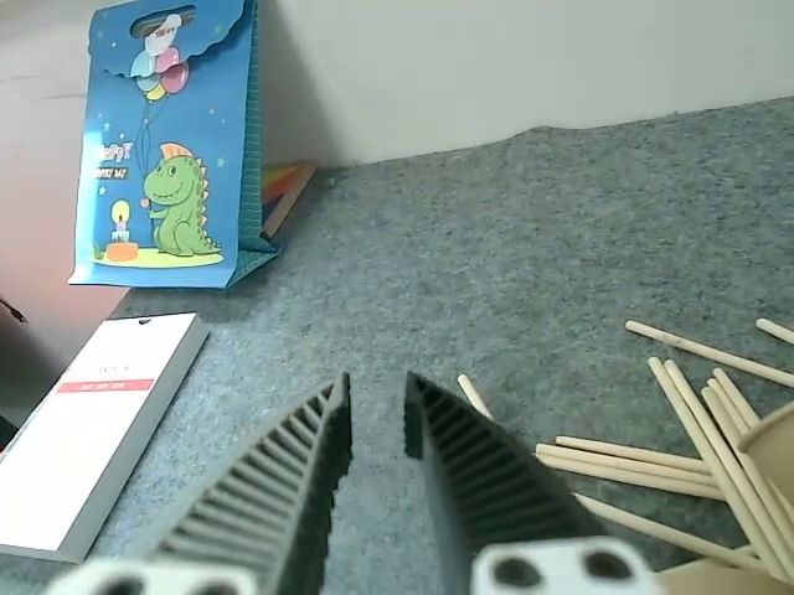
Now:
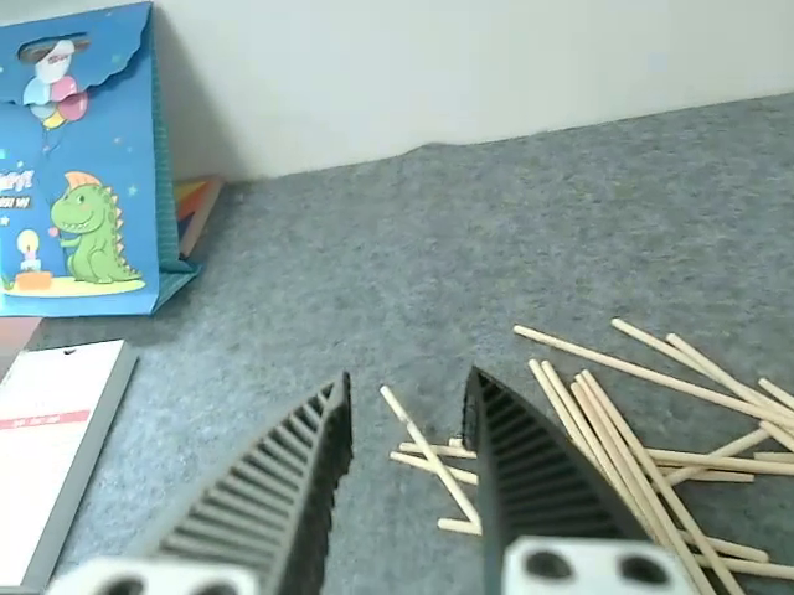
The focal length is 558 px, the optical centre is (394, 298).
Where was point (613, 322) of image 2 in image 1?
[758, 324]
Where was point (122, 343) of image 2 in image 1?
[194, 317]
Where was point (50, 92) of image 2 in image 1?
[155, 64]
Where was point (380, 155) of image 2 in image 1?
[480, 141]
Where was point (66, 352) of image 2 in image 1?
[141, 322]
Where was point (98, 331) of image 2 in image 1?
[176, 305]
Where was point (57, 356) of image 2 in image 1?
[133, 325]
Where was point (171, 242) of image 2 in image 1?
[254, 218]
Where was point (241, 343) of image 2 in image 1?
[312, 326]
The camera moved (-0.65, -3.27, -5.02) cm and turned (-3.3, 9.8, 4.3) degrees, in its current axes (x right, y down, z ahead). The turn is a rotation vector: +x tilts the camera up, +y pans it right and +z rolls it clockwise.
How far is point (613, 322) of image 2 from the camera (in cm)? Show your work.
Same point in image 1: (758, 324)
Lens distortion: small
Without the rotation = (758, 324) rotated by (3.3, -9.8, -4.3) degrees = (634, 269)
Parallax in y = 269 - 322 = -53 px
Pixels from centre = 269 - 298 = -29 px
Depth = (focal length * move down - pixels from centre * move ahead) / parallax = (558 * (-3.27) - (-29) * (-5.02)) / (-53) = (-1824.66 - 145.58) / (-53) = -1970.24 / (-53) = 37.2 cm
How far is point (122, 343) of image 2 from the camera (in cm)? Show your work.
Same point in image 1: (194, 317)
Lens distortion: small
Without the rotation = (194, 317) rotated by (3.3, -9.8, -4.3) degrees = (79, 305)
Parallax in x = 79 - 122 = -43 px
Pixels from centre = 79 - 394 = -315 px
Depth = (focal length * move right - pixels from centre * move ahead) / parallax = (558 * (-0.65) - (-315) * (-5.02)) / (-43) = (-362.7 - 1581.3) / (-43) = -1944 / (-43) = 45.2 cm
